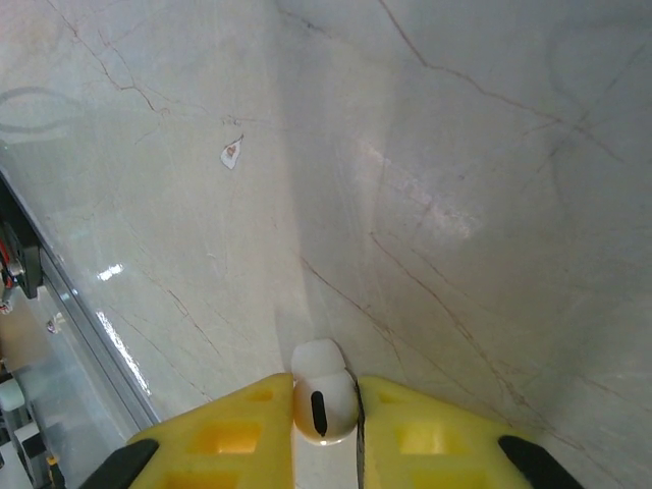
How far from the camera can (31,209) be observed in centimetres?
25.3

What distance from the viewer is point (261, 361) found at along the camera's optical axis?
12.0 centimetres

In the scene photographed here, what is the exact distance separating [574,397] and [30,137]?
0.838ft

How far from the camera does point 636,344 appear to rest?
0.176ft

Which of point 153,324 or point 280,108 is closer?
point 280,108

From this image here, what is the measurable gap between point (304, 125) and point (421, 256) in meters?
0.04

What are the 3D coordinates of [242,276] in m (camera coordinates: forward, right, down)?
(0.113, -0.022, 0.009)

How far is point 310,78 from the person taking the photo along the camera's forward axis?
0.252 feet

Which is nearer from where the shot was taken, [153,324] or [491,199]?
[491,199]

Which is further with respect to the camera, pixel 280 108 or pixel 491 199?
pixel 280 108

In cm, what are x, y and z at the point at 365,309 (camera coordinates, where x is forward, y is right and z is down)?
(8.5, 0.9, 1.3)

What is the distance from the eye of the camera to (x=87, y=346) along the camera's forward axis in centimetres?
26.4

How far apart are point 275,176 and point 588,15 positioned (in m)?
0.06

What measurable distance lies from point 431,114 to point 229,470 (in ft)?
0.20

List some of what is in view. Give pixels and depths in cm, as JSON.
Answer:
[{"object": "small chip", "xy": [232, 153], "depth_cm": 10.0}, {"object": "marble table", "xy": [438, 183], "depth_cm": 6.6}]

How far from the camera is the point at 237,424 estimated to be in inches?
2.76

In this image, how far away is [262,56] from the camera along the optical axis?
83 mm

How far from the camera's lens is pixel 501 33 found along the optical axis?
0.05 meters
